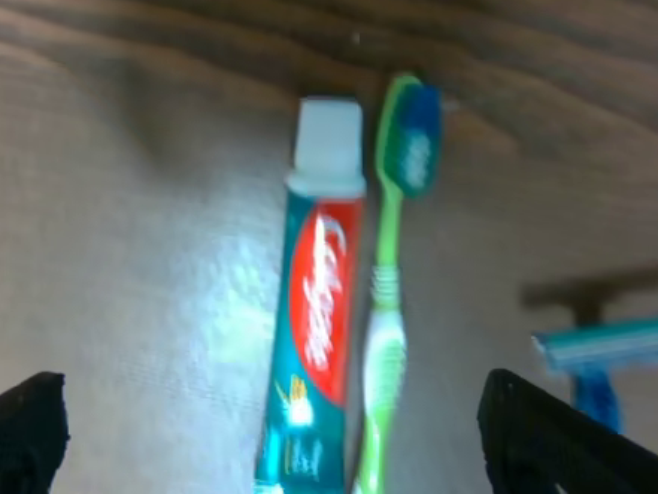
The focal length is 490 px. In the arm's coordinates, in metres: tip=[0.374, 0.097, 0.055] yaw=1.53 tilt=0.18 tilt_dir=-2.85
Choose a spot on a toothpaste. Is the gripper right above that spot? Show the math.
Toothpaste: at (315, 329)
Spot straight below the gripper: (271, 276)
Error right in the picture ≈ 0.013 m
Error up in the picture ≈ -0.009 m
Picture right, in the arm's axes = (cos(yaw), sin(yaw)) = (cos(1.53), sin(1.53)) = (0.041, 0.999)
Picture up, in the arm's axes = (-sin(yaw), cos(yaw)) = (-0.999, 0.041)
Move = error right * picture right + error up * picture up = 0.013 * (0.041, 0.999) + (-0.009) * (-0.999, 0.041) = (0.010, 0.013) m
New position = tip + move = (0.374, 0.097) + (0.010, 0.013) = (0.384, 0.110) m
Length of the move = sqrt(0.010^2 + 0.013^2) = 0.016 m
Lined up (within 0.02 m)? 0.016 < 0.02, so yes
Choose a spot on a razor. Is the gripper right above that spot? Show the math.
Razor: at (611, 348)
Spot straight below the gripper: (271, 276)
Error right in the picture ≈ 0.101 m
Error up in the picture ≈ -0.014 m
Picture right, in the arm's axes = (cos(yaw), sin(yaw)) = (cos(1.53), sin(1.53)) = (0.041, 0.999)
Picture up, in the arm's axes = (-sin(yaw), cos(yaw)) = (-0.999, 0.041)
Move = error right * picture right + error up * picture up = 0.101 * (0.041, 0.999) + (-0.014) * (-0.999, 0.041) = (0.018, 0.100) m
New position = tip + move = (0.374, 0.097) + (0.018, 0.100) = (0.392, 0.197) m
Length of the move = sqrt(0.018^2 + 0.100^2) = 0.102 m
Lined up (within 0.02 m)? 0.102 >= 0.02, so no
